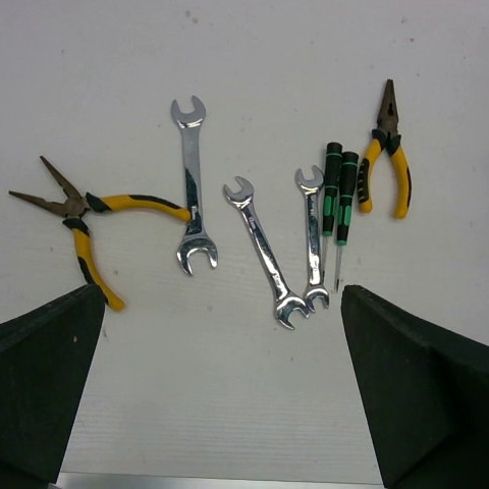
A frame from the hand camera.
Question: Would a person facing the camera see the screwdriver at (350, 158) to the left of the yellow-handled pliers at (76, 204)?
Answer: Yes

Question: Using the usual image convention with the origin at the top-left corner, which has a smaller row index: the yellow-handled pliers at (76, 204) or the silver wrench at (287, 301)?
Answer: The yellow-handled pliers

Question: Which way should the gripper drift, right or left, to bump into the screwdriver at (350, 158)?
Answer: Right

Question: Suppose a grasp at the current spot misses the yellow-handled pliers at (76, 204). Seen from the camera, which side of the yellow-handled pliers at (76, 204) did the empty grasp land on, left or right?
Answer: Right

